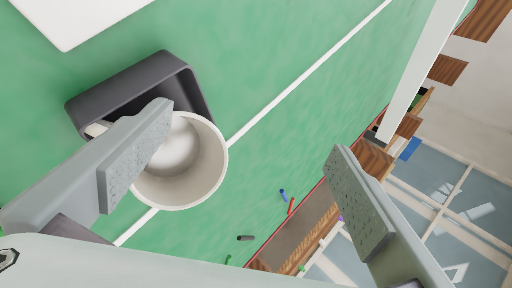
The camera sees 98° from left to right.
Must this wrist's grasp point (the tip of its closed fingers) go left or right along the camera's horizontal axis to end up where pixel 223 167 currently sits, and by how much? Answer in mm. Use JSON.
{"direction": "left", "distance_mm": 31}

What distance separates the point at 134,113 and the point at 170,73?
0.259 feet

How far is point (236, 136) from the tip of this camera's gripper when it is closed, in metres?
0.26

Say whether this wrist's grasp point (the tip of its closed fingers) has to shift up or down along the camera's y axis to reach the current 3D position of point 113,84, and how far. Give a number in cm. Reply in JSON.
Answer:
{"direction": "up", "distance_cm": 5.0}

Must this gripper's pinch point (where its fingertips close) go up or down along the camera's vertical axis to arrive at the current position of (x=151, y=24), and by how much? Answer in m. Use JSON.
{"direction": "up", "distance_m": 0.110}

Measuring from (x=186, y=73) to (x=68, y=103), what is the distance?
0.10 meters

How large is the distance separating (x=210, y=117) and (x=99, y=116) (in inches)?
4.48

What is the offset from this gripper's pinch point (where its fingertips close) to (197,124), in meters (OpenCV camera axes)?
(-0.064, -0.018, 0.104)

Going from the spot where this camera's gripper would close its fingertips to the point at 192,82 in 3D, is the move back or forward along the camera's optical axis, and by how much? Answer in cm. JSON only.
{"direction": "forward", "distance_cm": 8.8}

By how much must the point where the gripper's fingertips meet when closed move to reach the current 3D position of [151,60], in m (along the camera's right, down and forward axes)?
(-0.101, -0.078, 0.073)

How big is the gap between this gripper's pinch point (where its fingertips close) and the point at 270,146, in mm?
385

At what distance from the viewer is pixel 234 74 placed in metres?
0.33

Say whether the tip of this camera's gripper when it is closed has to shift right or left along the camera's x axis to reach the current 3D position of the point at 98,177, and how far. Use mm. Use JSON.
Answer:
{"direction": "left", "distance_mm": 51}

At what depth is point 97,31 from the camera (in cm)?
18.5

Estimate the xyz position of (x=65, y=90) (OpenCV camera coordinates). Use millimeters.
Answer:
(-166, -47, 196)

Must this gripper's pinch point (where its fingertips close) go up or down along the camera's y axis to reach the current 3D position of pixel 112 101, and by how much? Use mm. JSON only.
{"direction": "up", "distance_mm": 32}

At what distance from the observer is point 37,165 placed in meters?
0.21

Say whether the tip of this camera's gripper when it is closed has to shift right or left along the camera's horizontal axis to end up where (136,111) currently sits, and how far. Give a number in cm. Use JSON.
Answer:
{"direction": "left", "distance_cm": 13.1}

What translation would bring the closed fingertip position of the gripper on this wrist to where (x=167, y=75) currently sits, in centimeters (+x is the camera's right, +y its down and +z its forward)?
(-7.8, -5.7, 5.5)

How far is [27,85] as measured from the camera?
177mm
